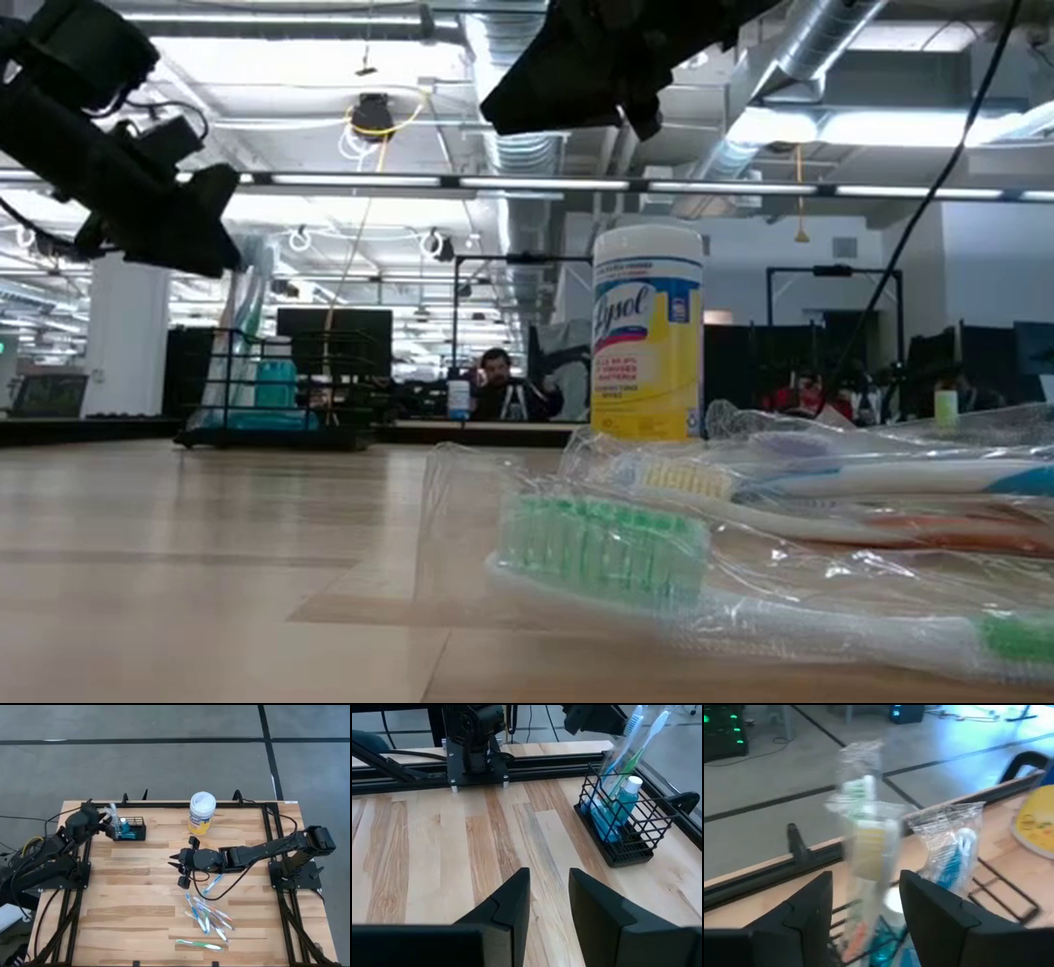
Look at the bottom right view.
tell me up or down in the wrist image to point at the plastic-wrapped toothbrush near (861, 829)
up

